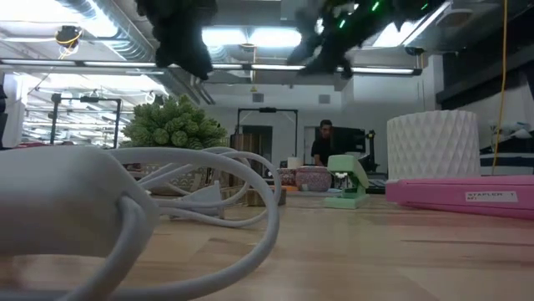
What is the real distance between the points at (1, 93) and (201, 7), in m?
0.326
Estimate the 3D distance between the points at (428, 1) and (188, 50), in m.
0.381
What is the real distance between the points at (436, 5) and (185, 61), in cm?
43.2
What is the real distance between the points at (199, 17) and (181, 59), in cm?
7.5
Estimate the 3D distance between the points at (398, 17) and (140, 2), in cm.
39.9
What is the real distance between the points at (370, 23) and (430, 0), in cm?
9.2
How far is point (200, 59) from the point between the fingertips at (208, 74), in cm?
2.8
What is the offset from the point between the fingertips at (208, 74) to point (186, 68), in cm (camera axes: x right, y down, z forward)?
-3.7, -1.2, 0.8
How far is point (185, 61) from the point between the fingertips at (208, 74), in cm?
4.4
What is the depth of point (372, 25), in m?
0.462
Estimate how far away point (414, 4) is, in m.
0.438
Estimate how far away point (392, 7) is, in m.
0.440
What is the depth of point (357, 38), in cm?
48.3
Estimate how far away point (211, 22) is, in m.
0.473
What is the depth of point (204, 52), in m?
0.409
